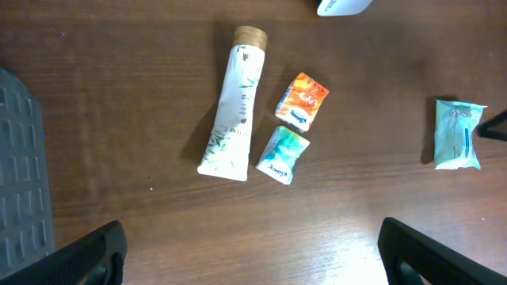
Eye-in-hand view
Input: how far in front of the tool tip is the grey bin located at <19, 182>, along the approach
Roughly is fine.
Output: approx. 14 centimetres
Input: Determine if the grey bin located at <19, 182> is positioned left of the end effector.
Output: yes
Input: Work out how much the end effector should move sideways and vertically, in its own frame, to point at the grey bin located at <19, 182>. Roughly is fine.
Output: 24 centimetres left; 8 centimetres down
